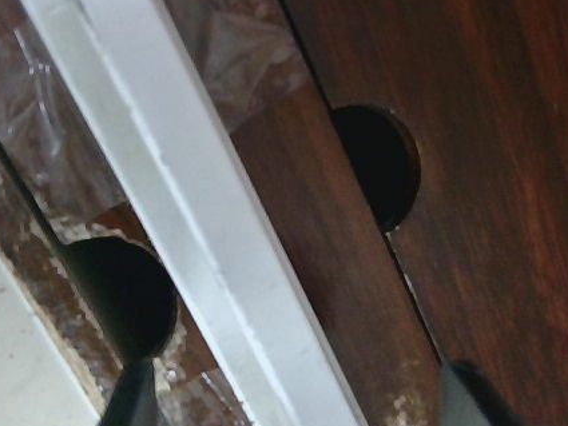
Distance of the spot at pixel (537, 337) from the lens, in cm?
20.1 centimeters
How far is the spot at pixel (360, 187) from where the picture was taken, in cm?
17.6 centimeters
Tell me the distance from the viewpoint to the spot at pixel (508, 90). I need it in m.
0.184 meters
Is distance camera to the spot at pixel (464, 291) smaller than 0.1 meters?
no
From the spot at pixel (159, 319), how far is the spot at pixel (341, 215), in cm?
5.8 centimeters
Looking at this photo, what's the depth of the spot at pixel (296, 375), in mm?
142 millimeters
